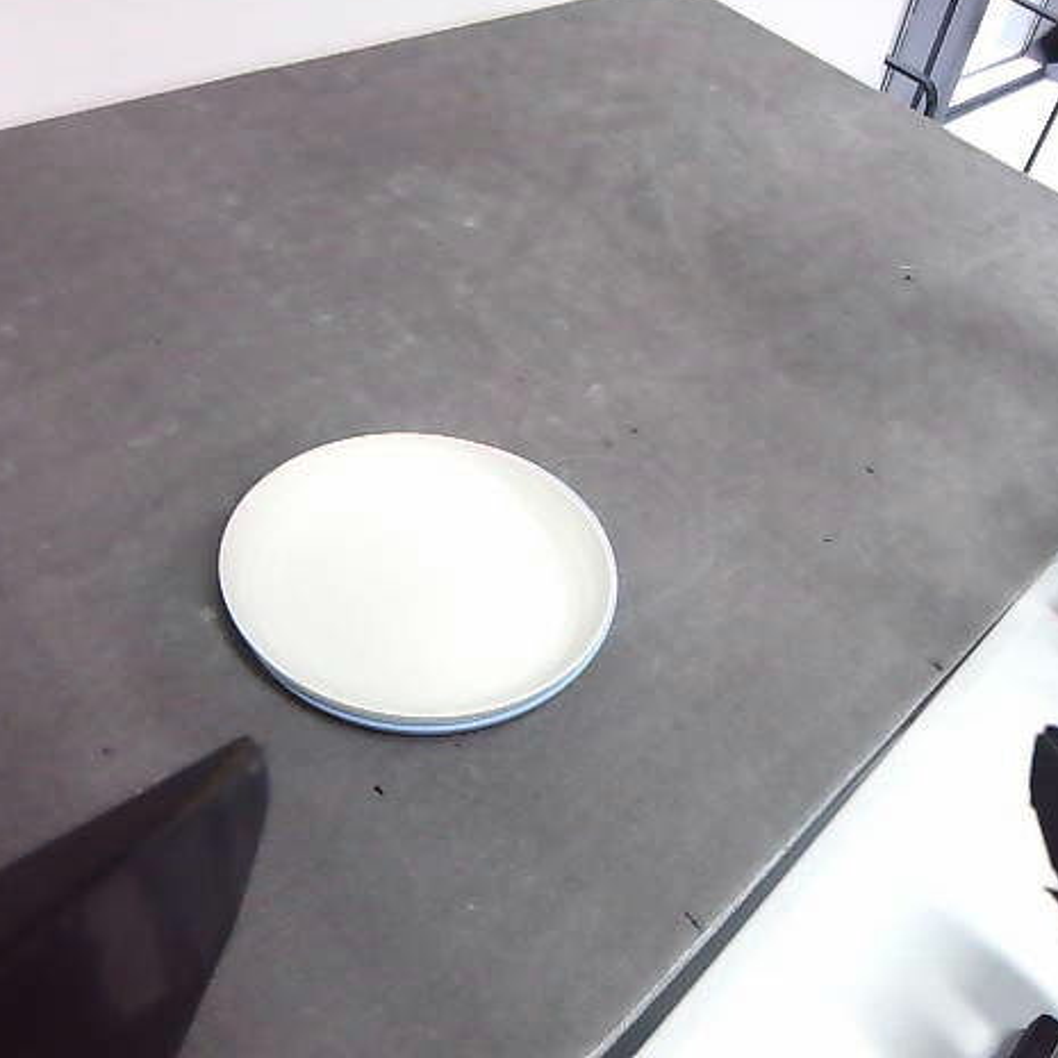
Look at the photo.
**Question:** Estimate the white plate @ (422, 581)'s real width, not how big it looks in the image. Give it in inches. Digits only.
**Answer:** 8.1

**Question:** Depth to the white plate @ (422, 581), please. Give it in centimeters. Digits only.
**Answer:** 57.4

